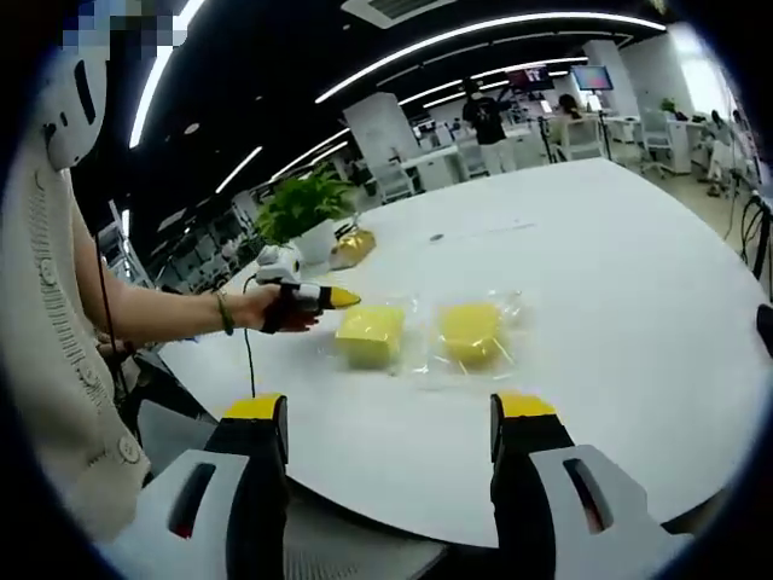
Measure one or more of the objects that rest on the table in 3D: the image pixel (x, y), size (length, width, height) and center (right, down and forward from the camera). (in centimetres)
yellow sponge: [469, 332], [7.2, 6.2, 4.1], [10.5, 5.8, 29.4] cm

